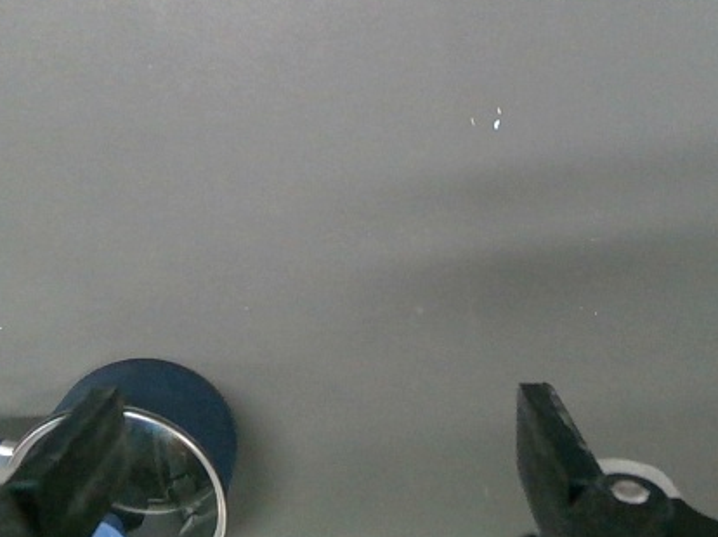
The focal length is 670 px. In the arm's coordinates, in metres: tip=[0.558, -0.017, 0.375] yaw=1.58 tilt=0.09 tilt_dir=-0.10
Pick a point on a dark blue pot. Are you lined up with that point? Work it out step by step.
Dark blue pot: pixel (162, 399)
Going straight down, the gripper lands at: (358, 170)
Gap right in the image: about -0.157 m
Gap up in the image: about -0.174 m
Image right, in the arm's axes = (cos(yaw), sin(yaw)) = (cos(1.58), sin(1.58)) = (-0.009, 1.000)
Image up, in the arm's axes = (-sin(yaw), cos(yaw)) = (-1.000, -0.009)
Move = gap right * image right + gap up * image up = -0.157 * (-0.009, 1.000) + (-0.174) * (-1.000, -0.009) = (0.175, -0.155) m
New position = tip + move = (0.558, -0.017) + (0.175, -0.155) = (0.733, -0.172) m
Distance to move = sqrt(0.175^2 + (-0.155)^2) = 0.234 m
Lined up (within 0.02 m)? 0.234 >= 0.02, so no
